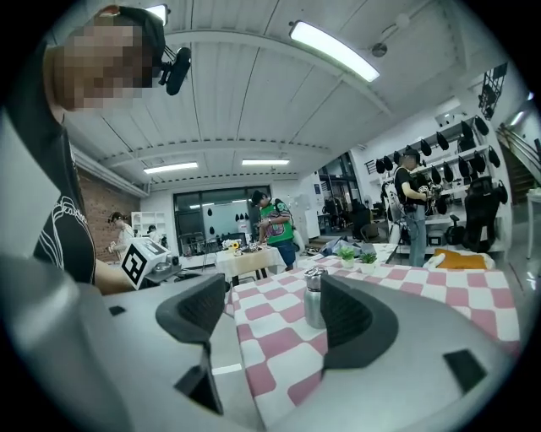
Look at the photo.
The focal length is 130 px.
Looking through the camera, the spot at pixel (x=244, y=170) is about 13.1 ft away.
In this image, the depth of the spot at pixel (x=161, y=196) is roughly 11.3 ft.
The spot at pixel (x=286, y=130) sits 7.6 ft from the camera.
The estimated depth of the spot at pixel (x=227, y=160) from the camera is 10.4 ft.
The spot at pixel (x=365, y=265) sits 1.3 ft from the camera.
